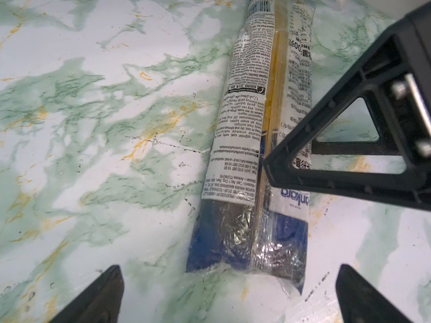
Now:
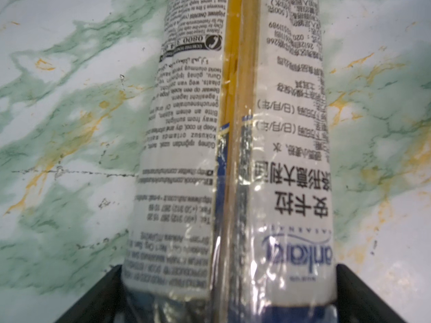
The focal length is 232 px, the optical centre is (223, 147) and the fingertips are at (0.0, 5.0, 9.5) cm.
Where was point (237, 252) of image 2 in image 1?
[268, 188]
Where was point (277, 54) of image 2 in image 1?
[291, 102]
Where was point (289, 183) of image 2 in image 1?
[293, 164]
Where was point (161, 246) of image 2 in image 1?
[232, 181]
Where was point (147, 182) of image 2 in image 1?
[223, 151]
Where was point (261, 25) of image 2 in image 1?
[285, 87]
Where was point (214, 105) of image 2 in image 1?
[260, 121]
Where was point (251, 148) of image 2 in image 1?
[276, 144]
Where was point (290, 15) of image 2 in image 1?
[298, 84]
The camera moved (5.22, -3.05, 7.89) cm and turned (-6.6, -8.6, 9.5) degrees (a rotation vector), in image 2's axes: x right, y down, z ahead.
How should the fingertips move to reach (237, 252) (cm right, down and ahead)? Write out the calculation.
In image 1: (268, 188)
Lens distortion: small
Without the rotation = (268, 188) rotated by (6.6, 8.6, -9.5) degrees = (309, 151)
Parallax in y = 151 − 252 = -101 px
Pixels from centre = 151 − 147 = 4 px
Depth = (focal length × move down − pixels from centre × move ahead) ÷ parallax = (232 × (-3.05) − 4 × 7.89) ÷ (-101) = (-707.6 − 31.56) ÷ (-101) = -739.16 ÷ (-101) = 7.3 cm
Right of the camera ≈ 0.4 cm
Down from the camera ≈ 3.1 cm
From the fingertips = (right, down, depth) − fingertips = (0.4, 3.1, 7.3) − (0.0, 5.0, 9.5) = (0.4, -1.9, -2.2) cm
Between the fingers? no
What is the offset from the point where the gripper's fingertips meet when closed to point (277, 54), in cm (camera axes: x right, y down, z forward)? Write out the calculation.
In image 1: (291, 102)
Lens distortion: small
Without the rotation = (291, 102) rotated by (6.6, 8.6, -9.5) degrees = (322, 55)
Parallax in x = 322 − 277 = 45 px
Pixels from centre = 322 − 223 = 99 px
Depth = (focal length × move right − pixels from centre × move ahead) ÷ parallax = (232 × 5.22 − 99 × 7.89) ÷ 45 = (1211.04 − 781.11) ÷ 45 = 429.93 ÷ 45 = 9.6 cm
Right of the camera ≈ 2.2 cm
Down from the camera ≈ -3.6 cm
From the fingertips = (right, down, depth) − fingertips = (2.2, -3.6, 9.6) − (0.0, 5.0, 9.5) = (2.2, -8.6, 0.1) cm
Between the fingers? no
